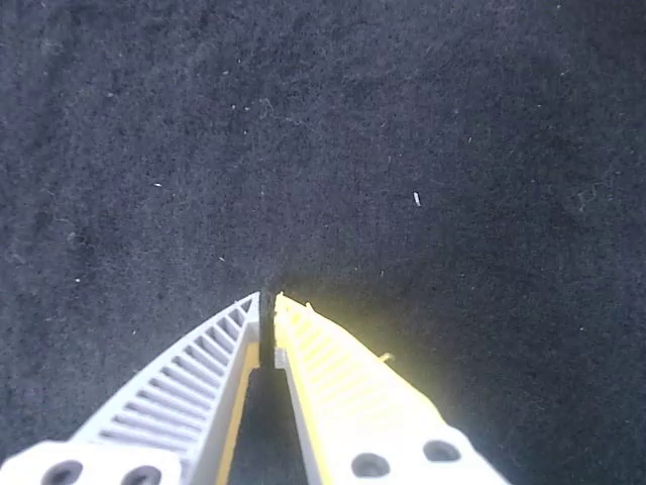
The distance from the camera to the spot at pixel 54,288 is 5.4 inches.
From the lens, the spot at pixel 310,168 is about 5.5 inches away.
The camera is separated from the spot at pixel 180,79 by 5.6 inches.
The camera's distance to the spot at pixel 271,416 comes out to 5.1 inches.
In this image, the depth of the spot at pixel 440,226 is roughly 5.5 inches.
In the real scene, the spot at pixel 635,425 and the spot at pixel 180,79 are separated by 6.8 inches, point to point.
